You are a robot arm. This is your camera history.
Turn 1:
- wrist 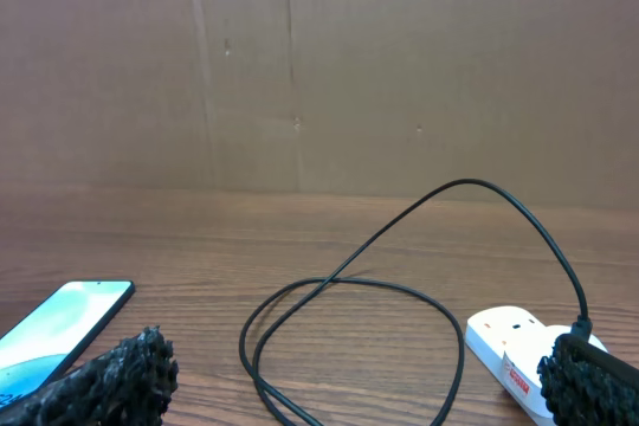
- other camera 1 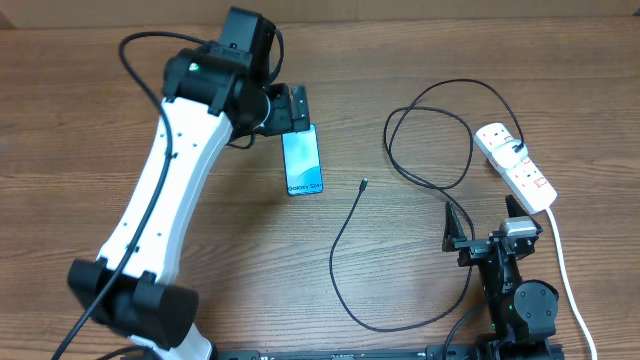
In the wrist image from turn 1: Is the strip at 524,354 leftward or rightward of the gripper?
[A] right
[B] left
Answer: [A]
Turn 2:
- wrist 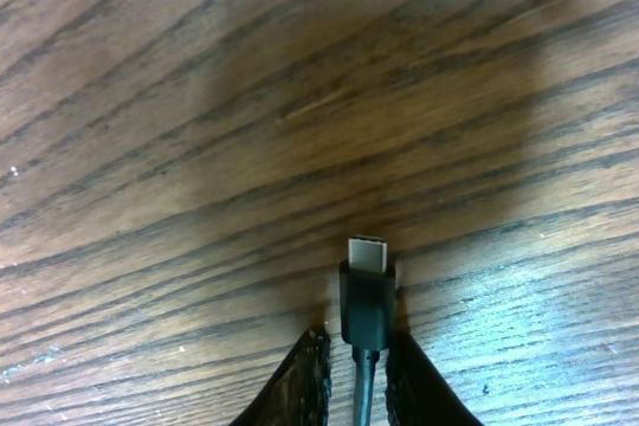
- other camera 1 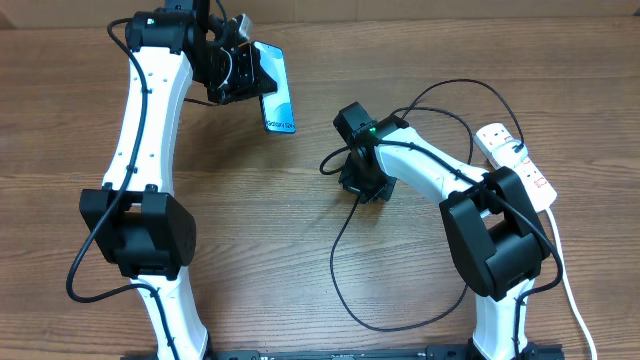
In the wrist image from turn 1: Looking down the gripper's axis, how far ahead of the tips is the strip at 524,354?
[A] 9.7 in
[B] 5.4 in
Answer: [B]
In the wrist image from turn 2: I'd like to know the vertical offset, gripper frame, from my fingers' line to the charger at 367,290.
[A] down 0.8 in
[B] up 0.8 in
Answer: [B]
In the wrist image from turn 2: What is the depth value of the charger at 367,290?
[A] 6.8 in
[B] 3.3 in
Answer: [B]
